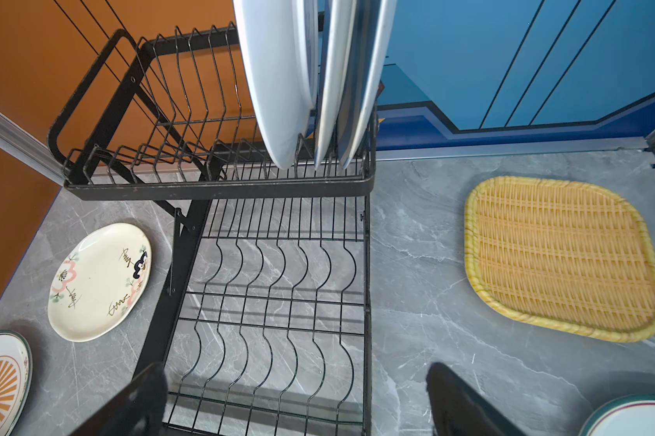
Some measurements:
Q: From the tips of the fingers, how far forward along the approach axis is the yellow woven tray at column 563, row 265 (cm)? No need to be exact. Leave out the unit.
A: 23
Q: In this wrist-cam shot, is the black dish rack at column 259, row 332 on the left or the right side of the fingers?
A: left
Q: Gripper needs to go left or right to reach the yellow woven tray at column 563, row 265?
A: right
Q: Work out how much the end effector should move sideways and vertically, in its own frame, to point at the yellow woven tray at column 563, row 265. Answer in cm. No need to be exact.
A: right by 35, down by 11
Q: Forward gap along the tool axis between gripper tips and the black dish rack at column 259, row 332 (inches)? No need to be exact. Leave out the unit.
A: 9
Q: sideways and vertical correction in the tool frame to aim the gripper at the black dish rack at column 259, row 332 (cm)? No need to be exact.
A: left by 6, down by 22
